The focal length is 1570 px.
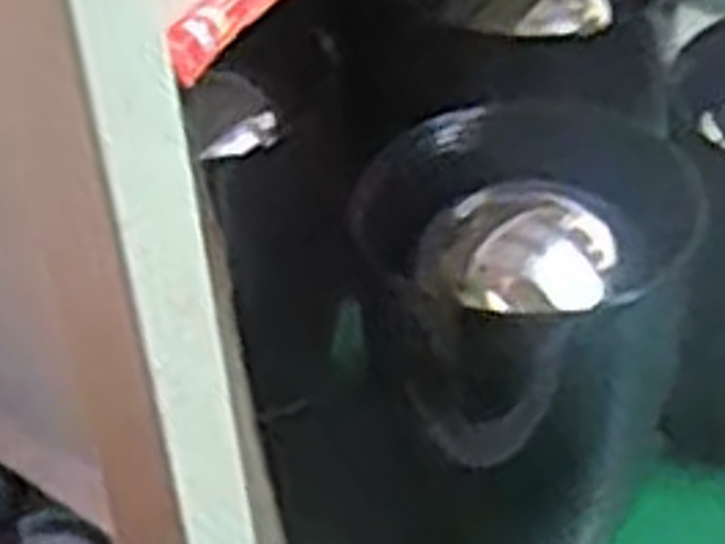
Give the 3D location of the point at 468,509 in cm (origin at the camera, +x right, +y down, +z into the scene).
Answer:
(4.6, 10.3, 67.4)

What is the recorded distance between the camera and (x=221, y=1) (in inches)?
16.73

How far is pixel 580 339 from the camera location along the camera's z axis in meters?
0.600

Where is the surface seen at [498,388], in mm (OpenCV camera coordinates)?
(54, 46, 620)

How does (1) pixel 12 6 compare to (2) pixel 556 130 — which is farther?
(2) pixel 556 130

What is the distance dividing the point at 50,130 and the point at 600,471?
0.294 meters

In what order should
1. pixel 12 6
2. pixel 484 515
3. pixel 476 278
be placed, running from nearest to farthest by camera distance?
pixel 12 6 → pixel 476 278 → pixel 484 515

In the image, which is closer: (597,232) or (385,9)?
(597,232)

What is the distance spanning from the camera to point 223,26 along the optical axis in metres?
0.427

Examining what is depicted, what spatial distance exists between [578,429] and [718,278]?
93mm

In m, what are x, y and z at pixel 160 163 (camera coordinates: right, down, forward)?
(-0.055, -0.029, 0.427)

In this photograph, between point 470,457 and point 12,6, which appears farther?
point 470,457

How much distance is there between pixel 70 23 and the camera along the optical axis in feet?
1.281

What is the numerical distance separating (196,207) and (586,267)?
0.217 meters

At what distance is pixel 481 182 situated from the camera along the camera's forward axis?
0.631 m

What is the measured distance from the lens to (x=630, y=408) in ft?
2.062

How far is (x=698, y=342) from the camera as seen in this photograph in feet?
2.225

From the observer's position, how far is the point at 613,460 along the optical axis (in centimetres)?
64.4

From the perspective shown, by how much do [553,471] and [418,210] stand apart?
0.402 feet

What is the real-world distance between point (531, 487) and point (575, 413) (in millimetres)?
45

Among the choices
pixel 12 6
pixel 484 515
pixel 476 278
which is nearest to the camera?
pixel 12 6

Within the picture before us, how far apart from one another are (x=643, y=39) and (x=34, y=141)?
0.300m

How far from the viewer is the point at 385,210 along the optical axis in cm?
62.7
